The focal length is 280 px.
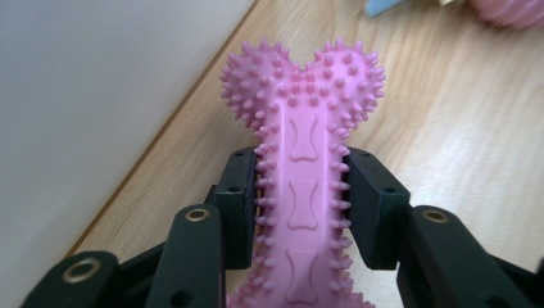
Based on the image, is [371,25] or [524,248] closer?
[524,248]

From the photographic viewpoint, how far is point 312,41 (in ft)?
0.533

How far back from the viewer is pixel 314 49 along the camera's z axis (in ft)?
0.528

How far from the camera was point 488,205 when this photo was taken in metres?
0.132

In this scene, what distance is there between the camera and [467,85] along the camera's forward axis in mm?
151

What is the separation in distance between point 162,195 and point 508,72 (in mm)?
198

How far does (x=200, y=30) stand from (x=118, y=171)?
0.073 metres

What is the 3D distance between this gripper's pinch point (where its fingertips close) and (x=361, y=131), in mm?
53

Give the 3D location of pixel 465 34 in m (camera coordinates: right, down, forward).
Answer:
(0.113, -0.070, 0.161)

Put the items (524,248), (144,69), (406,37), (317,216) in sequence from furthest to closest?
(406,37)
(524,248)
(144,69)
(317,216)

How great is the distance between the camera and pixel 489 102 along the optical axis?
0.486 ft

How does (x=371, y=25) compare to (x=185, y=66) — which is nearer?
(x=185, y=66)

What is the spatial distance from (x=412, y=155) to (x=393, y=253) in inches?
3.19

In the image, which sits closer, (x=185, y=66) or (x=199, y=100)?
(x=185, y=66)

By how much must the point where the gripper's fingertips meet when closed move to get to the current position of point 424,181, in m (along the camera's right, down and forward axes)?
(0.065, 0.006, 0.023)

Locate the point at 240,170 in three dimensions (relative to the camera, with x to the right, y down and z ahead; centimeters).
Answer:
(-1.0, 0.5, 8.4)

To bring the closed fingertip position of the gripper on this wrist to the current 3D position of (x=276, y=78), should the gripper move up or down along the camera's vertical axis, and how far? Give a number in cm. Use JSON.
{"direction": "up", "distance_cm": 3.0}

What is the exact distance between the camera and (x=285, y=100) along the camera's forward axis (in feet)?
0.272

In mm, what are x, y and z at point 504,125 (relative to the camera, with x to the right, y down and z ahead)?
(121, -15, 144)

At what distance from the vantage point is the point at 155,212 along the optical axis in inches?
5.38

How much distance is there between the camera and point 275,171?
0.078 metres

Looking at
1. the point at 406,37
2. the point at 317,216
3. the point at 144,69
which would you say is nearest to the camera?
the point at 317,216

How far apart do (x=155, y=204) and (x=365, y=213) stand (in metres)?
0.103

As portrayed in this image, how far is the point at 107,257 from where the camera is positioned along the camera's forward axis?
57mm

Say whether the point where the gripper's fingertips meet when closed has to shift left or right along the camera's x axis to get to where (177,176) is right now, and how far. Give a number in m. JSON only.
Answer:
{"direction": "left", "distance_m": 0.058}

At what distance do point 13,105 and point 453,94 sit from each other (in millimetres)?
183

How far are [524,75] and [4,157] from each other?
0.749 feet
